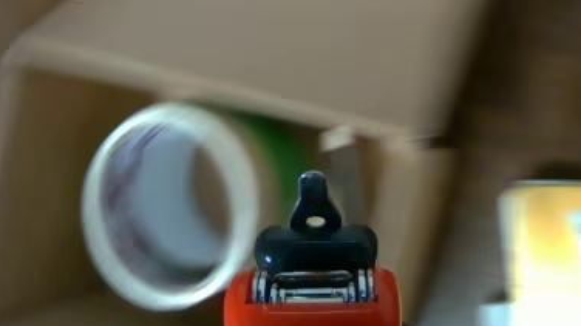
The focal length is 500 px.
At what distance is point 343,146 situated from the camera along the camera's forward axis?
27.2cm

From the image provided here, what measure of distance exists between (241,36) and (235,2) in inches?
1.10

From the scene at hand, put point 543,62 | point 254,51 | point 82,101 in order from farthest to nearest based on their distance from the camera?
point 82,101 > point 543,62 > point 254,51

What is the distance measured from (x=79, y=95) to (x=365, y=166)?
0.536ft

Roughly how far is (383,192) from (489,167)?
55 millimetres

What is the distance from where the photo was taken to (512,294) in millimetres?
225

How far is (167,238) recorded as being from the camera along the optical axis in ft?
0.892

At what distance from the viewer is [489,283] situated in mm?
244

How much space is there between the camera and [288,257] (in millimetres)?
71

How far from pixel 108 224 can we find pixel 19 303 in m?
0.069

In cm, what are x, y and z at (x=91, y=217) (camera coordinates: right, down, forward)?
(-9.7, 2.7, 25.1)

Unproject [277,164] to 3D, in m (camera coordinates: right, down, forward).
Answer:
(-0.006, 0.001, 0.251)

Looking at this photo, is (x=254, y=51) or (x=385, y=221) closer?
(x=254, y=51)

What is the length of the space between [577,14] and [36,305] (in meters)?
0.312

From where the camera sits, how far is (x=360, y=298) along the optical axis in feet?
0.217

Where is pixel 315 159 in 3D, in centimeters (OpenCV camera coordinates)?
(1.5, -0.2, 27.8)

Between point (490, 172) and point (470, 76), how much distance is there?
0.049 metres

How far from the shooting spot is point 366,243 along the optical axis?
72 mm

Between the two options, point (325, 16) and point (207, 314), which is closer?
point (325, 16)

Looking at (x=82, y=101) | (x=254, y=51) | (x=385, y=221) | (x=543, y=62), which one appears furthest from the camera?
(x=82, y=101)

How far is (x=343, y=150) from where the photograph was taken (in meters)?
0.272

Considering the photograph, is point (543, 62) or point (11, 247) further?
point (11, 247)

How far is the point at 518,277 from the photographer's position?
0.727 feet
